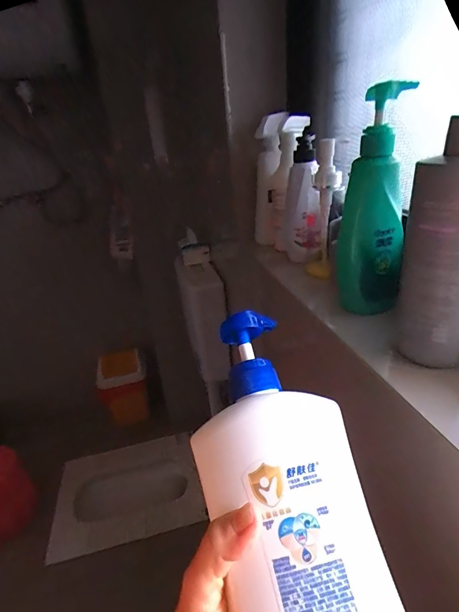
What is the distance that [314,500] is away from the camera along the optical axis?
200mm

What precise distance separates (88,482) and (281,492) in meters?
1.723

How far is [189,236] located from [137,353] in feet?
2.263

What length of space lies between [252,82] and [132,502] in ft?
5.534

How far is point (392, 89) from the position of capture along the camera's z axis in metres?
0.359

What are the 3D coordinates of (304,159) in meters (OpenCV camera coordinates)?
(0.124, -0.240, 0.583)

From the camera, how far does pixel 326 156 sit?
520mm

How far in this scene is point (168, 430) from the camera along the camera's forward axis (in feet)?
5.524

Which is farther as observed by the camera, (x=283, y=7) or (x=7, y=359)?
(x=7, y=359)

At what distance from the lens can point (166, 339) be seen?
1628 mm

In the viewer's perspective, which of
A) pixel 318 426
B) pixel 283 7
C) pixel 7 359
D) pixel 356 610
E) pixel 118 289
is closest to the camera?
pixel 356 610

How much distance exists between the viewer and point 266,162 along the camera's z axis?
2.333 feet

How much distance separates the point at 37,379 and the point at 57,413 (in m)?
0.197

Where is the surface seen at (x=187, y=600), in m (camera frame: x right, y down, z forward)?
(-0.022, 0.155, 0.187)

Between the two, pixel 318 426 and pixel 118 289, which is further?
pixel 118 289

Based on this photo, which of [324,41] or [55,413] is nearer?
[324,41]

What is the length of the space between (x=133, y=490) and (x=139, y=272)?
0.995 meters

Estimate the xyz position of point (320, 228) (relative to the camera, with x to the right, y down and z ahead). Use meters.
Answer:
(0.150, -0.128, 0.588)

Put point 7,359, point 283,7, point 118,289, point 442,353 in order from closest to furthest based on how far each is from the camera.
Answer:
1. point 442,353
2. point 283,7
3. point 118,289
4. point 7,359

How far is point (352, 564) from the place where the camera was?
7.38 inches

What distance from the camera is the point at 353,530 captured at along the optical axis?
0.197m

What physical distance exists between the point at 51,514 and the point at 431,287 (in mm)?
1533

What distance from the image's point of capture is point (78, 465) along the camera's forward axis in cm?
163.6
